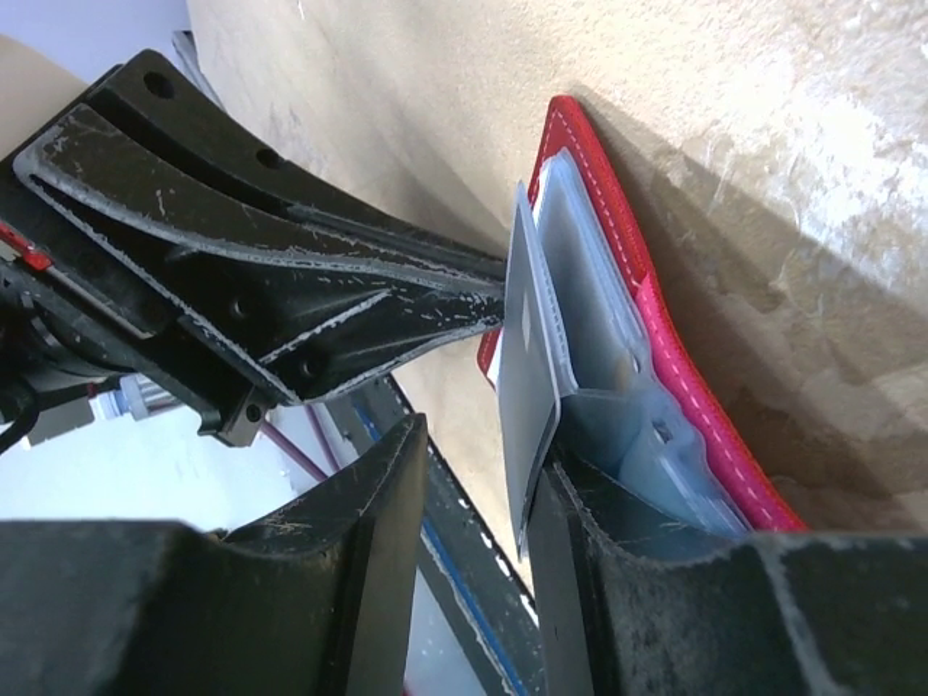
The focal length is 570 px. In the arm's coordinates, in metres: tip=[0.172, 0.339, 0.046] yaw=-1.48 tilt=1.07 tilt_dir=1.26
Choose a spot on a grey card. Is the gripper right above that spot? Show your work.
Grey card: pixel (529, 334)
Spot straight below the gripper: (569, 389)
Error right in the image ~ 0.007 m, ignoring height (the point only appears left of the landing spot because of the viewpoint)
Error up in the image ~ 0.026 m
Image right, in the arm's axes = (cos(yaw), sin(yaw)) = (cos(-1.48), sin(-1.48)) = (0.091, -0.996)
Image up, in the arm's axes = (-sin(yaw), cos(yaw)) = (0.996, 0.091)
Move = error right * image right + error up * image up = 0.007 * (0.091, -0.996) + 0.026 * (0.996, 0.091) = (0.027, -0.005) m
Goal = tip + move = (0.172, 0.339) + (0.027, -0.005) = (0.199, 0.334) m
Distance to move = sqrt(0.027**2 + (-0.005)**2) = 0.027 m
Lined up (within 0.02 m)? 0.027 >= 0.02, so no
